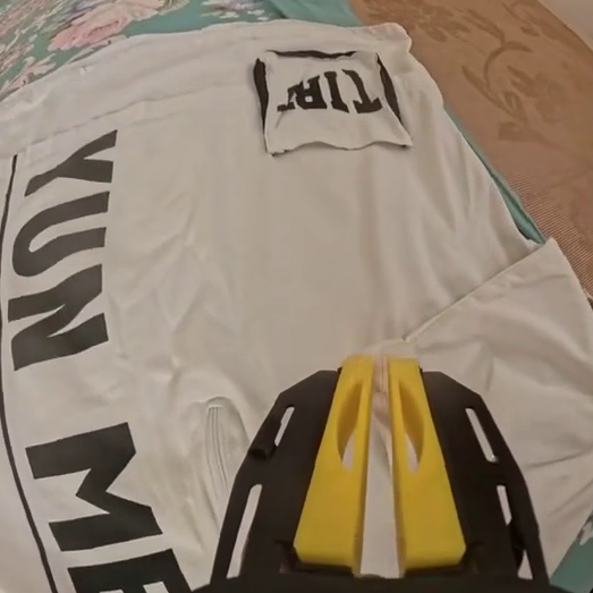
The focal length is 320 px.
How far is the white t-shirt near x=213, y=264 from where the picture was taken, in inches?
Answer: 9.4in.
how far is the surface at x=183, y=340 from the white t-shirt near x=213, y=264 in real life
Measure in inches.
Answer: 2.3in.
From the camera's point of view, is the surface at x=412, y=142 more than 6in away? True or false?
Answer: True.
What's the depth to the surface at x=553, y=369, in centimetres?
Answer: 21.4cm.
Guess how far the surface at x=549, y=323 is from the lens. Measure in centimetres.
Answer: 22.8cm.
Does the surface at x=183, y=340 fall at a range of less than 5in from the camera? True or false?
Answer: False.
